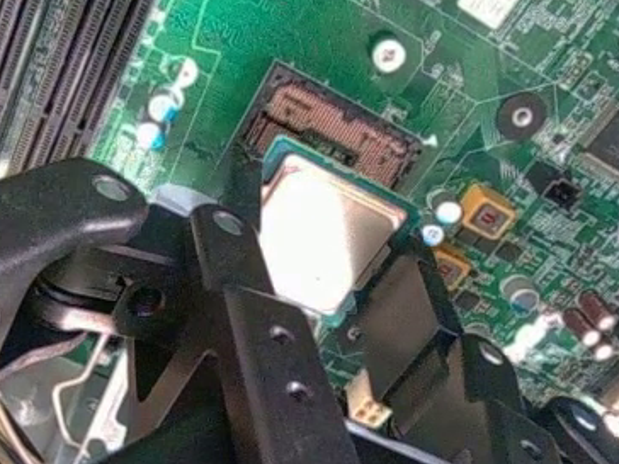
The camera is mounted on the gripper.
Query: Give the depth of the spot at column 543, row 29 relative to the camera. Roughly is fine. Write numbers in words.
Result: Sixteen centimetres
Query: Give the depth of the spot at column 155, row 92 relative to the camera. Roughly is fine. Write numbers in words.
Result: Sixteen centimetres
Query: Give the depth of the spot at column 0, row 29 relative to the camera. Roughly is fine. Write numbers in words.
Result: Fourteen centimetres
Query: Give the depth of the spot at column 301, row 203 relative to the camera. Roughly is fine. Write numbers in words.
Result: Fifteen centimetres
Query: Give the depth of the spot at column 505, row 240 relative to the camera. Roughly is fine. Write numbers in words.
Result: Eighteen centimetres
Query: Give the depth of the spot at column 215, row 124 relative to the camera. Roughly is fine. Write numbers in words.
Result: Sixteen centimetres
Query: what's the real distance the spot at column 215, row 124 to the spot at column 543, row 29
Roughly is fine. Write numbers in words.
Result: Eight centimetres
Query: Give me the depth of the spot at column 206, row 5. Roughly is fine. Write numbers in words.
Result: Fifteen centimetres
